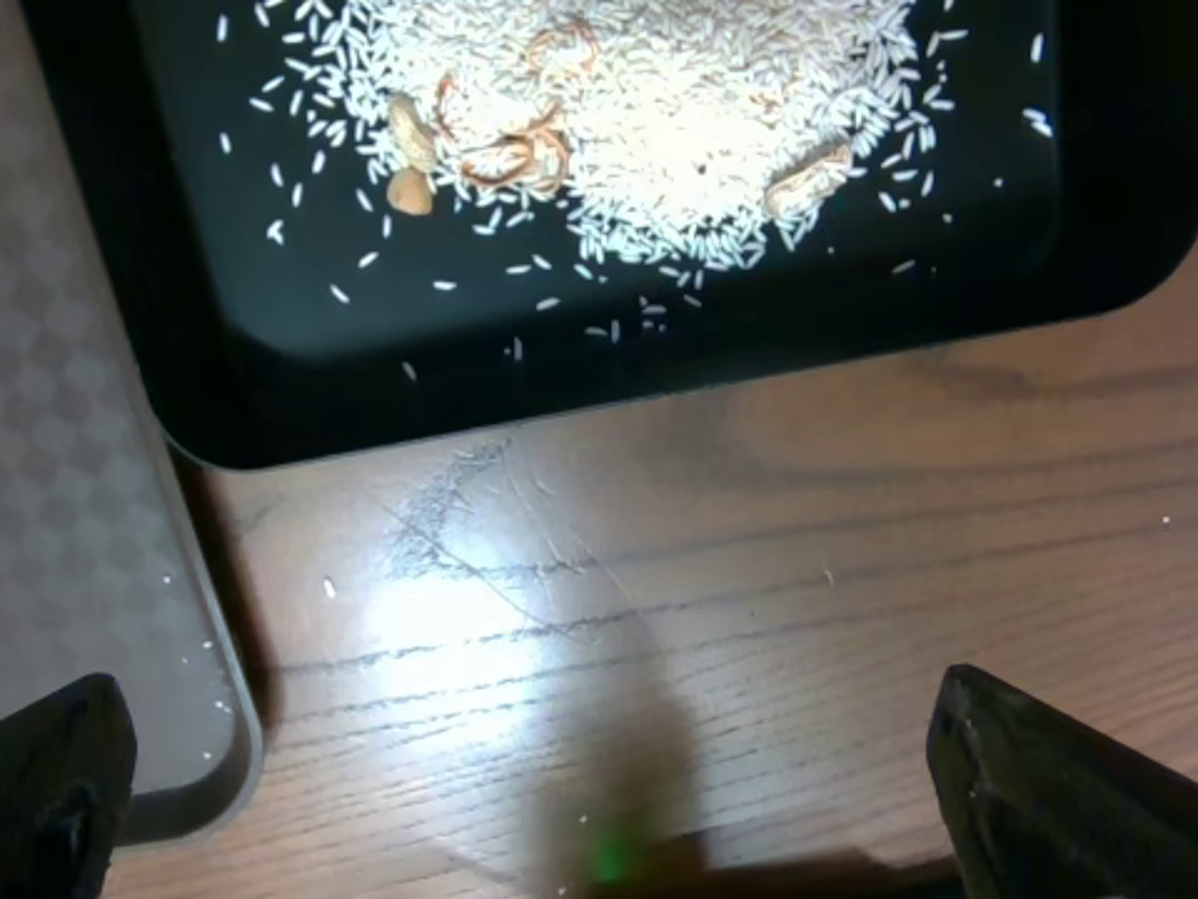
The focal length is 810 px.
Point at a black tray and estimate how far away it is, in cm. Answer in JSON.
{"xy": [223, 375], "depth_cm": 25.1}
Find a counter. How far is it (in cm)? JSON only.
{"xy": [725, 623], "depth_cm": 27.5}
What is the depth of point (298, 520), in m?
0.273
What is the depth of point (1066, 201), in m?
0.230
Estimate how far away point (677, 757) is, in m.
0.290
